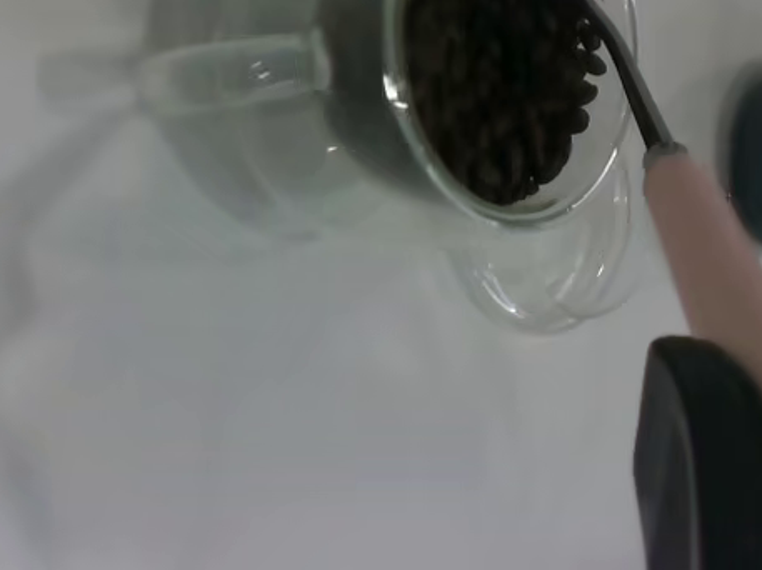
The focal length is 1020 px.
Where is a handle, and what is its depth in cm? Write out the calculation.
Location: (249, 70)
Edge pixels: (227, 40), (237, 106)
Apparent size = √((237 - 227)² + (106 - 40)²) = 67 px
Actual size ≈ 1.9 cm
Depth = focal length × actual size / apparent size = 1020 × 1.9 / 67 = 28.9 cm
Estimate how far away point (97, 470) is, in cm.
26.0
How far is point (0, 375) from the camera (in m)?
0.24
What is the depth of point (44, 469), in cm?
25.1
